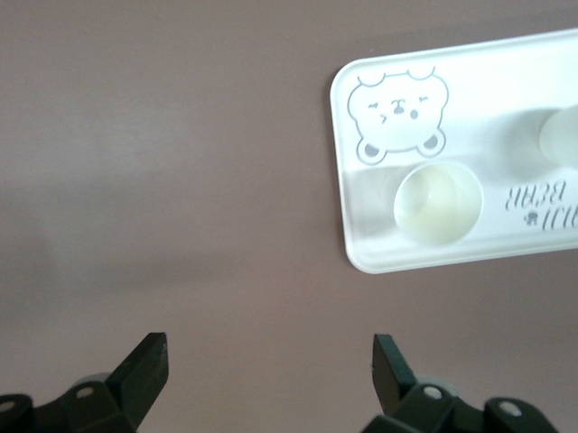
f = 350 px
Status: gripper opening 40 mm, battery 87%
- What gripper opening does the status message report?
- 40 mm
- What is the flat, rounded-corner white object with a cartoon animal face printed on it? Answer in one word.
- Tray
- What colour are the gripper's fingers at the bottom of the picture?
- The gripper's fingers are black.
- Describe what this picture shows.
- A white tray with a cartoon bear drawing and two white cups on it sits on a plain brownish-grey surface, with two black gripper fingers at the bottom edge.
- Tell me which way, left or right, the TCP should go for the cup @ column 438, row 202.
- Right
